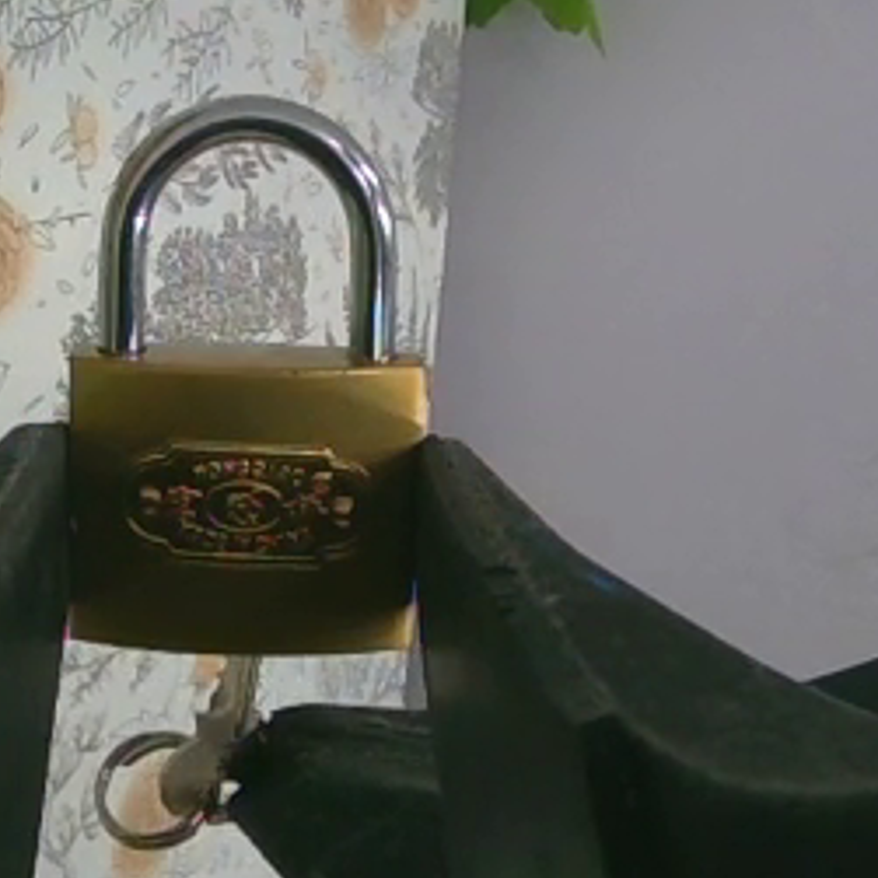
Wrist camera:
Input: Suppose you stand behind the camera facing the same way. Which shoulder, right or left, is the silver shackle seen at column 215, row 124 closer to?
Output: Left.
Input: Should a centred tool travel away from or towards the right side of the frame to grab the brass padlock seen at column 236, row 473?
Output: Away from.
